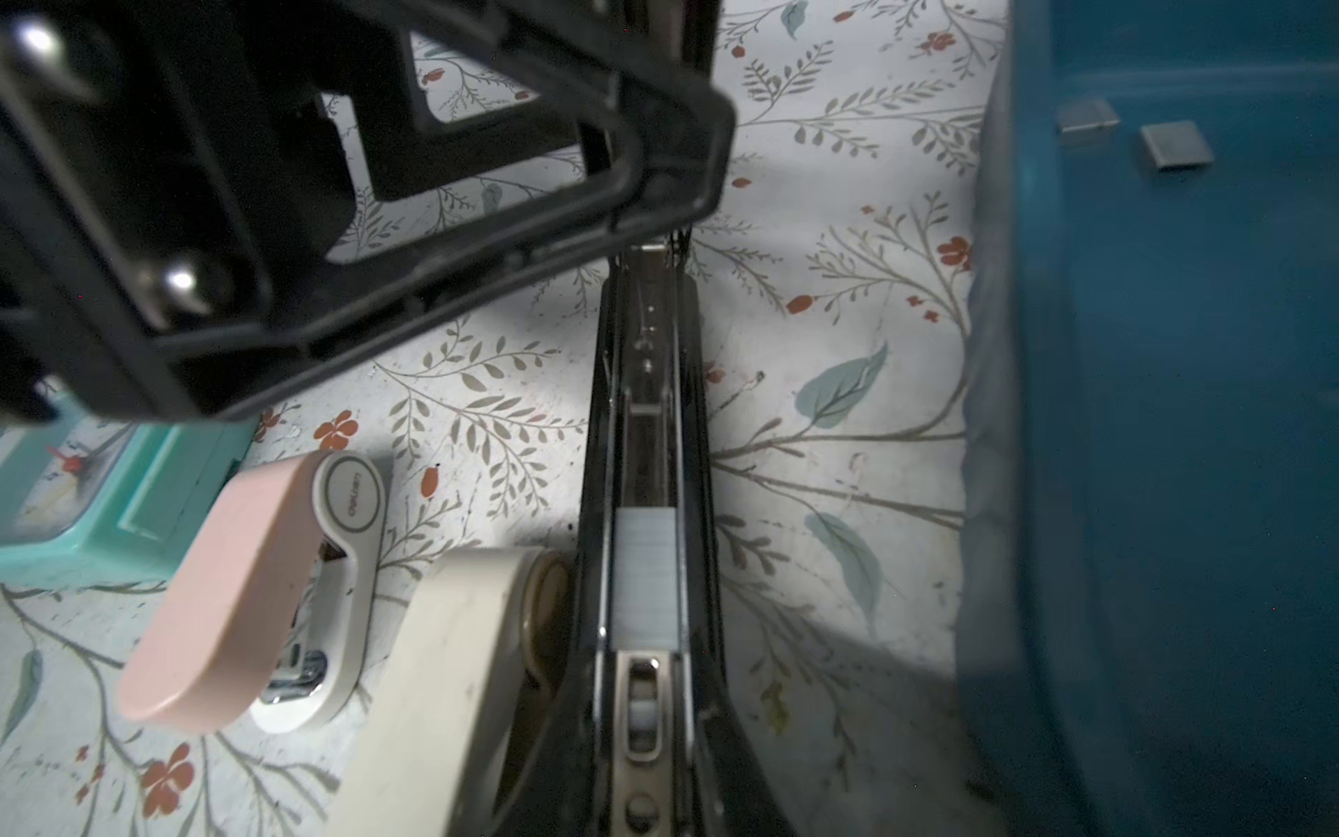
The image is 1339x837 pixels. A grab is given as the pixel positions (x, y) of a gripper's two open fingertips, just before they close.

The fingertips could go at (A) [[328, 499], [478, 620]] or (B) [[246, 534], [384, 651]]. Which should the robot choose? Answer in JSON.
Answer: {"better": "B", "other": "finger_hits_object"}

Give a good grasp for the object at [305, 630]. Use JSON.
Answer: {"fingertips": [[261, 790], [341, 442]]}

